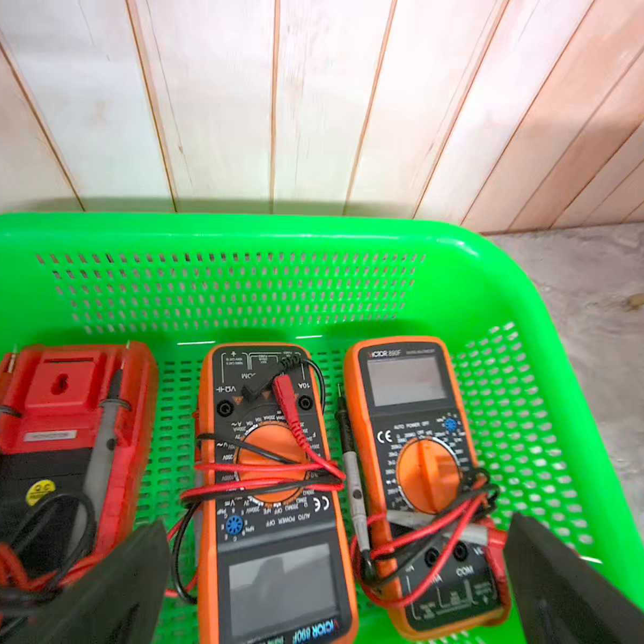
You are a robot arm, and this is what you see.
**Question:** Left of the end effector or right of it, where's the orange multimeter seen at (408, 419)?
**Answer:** right

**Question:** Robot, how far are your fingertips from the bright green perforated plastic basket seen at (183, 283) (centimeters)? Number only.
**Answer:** 19.0

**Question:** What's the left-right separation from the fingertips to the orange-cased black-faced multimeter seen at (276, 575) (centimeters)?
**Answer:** left 3.1

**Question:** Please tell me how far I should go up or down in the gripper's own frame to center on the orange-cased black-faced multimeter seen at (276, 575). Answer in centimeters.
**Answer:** down 10.2

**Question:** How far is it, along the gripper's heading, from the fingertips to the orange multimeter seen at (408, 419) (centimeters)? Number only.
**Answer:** 12.9

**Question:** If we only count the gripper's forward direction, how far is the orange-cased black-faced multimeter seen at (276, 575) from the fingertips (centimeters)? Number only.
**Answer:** 5.0

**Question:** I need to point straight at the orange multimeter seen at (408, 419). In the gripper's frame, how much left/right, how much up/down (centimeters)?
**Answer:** right 4.8 / down 7.2

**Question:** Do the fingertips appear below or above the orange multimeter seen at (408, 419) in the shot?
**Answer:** below

